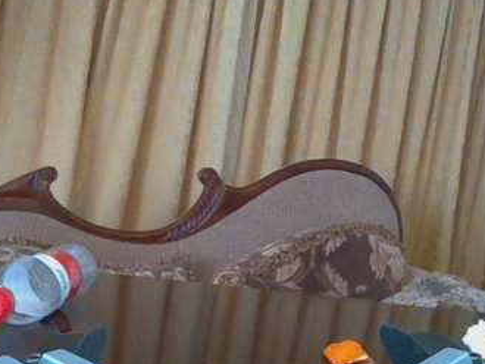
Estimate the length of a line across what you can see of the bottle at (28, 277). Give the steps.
Physical span ≈ 6.7 cm
Opposite edges: (16, 258), (50, 313)
Span in pixels = √((50 − 16)² + (313 − 258)²) = 65 px
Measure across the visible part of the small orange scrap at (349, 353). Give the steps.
Physical span ≈ 4.3 cm
Opposite edges: (324, 356), (365, 352)
Span in pixels = √((365 − 324)² + (356 − 352)²) = 41 px
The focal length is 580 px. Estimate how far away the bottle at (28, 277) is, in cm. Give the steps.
Depth = focal length × physical span ÷ span in pixels = 580 × 6.7 ÷ 65 = 59.8 cm
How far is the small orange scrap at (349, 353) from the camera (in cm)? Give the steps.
Depth = focal length × physical span ÷ span in pixels = 580 × 4.3 ÷ 41 = 60.8 cm
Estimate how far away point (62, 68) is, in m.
2.44
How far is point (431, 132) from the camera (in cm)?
294.6
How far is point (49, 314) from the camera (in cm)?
60.5
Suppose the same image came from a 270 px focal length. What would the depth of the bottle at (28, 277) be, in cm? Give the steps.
Depth = focal length × physical span ÷ span in pixels = 270 × 6.7 ÷ 65 = 27.8 cm
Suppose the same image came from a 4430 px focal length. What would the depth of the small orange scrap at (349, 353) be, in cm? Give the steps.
Depth = focal length × physical span ÷ span in pixels = 4430 × 4.3 ÷ 41 = 464.6 cm
